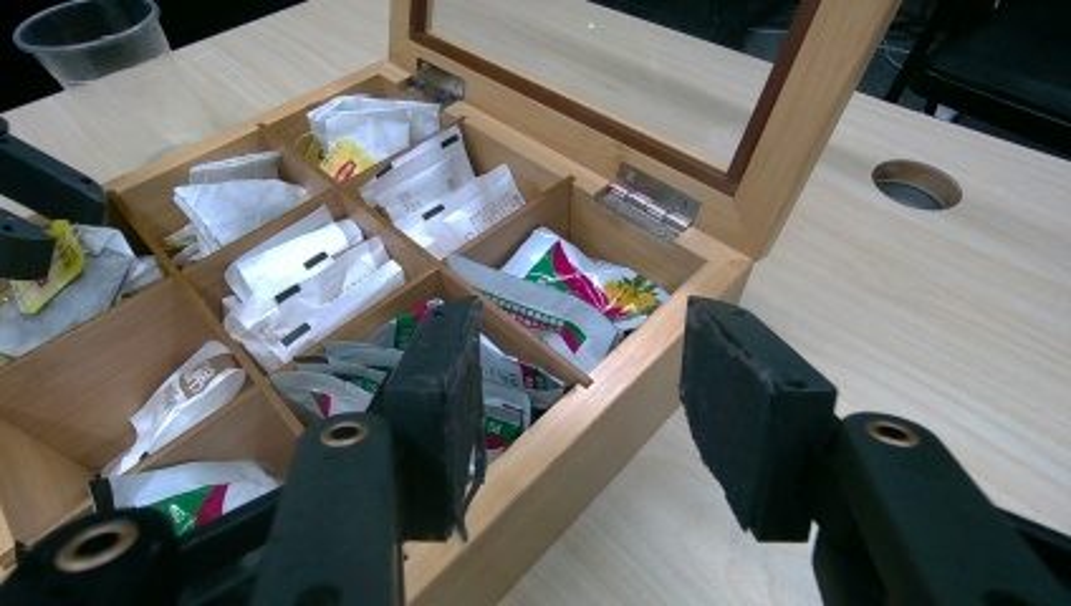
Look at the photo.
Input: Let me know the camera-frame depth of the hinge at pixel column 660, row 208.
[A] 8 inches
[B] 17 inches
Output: A
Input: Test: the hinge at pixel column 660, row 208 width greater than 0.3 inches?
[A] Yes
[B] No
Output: A
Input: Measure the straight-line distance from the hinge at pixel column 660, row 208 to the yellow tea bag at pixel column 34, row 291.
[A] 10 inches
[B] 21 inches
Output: A
